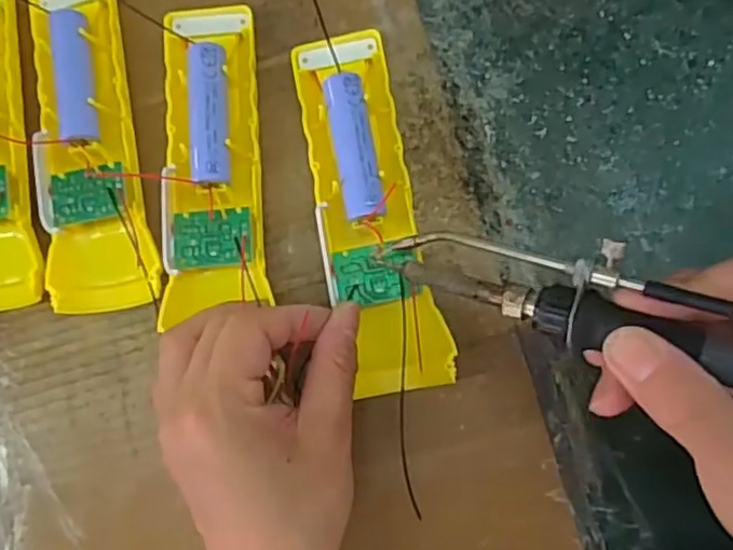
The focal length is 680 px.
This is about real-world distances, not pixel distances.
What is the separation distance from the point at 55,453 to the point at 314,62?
8.65 inches

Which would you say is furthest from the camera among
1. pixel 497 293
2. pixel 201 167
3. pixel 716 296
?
pixel 201 167

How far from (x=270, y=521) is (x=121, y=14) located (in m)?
0.244

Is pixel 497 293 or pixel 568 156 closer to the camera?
pixel 497 293

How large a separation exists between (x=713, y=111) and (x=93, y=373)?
0.307m

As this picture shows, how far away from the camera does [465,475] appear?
0.301 m

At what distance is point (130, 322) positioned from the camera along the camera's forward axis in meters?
0.320

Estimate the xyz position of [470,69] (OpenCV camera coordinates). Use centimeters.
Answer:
(4.8, -9.6, 31.5)

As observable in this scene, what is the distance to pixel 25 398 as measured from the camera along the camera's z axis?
32.2 cm

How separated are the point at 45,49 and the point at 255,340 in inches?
6.92

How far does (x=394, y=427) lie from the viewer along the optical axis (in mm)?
305

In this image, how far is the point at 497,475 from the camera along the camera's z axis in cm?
30.0

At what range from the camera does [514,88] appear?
0.313 meters

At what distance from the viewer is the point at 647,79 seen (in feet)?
1.001

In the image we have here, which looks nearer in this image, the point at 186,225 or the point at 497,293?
the point at 497,293

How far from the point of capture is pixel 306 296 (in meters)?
0.317

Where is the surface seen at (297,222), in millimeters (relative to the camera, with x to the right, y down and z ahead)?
(-33, -25, 318)

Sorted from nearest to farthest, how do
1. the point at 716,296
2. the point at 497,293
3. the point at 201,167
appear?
the point at 716,296
the point at 497,293
the point at 201,167

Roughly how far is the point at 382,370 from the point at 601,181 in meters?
0.131

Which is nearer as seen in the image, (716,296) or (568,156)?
(716,296)

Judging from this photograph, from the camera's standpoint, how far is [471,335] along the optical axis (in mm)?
307

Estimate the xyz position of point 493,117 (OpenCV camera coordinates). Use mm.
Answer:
(58, -73, 314)

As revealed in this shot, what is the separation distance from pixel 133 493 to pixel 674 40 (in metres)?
0.322
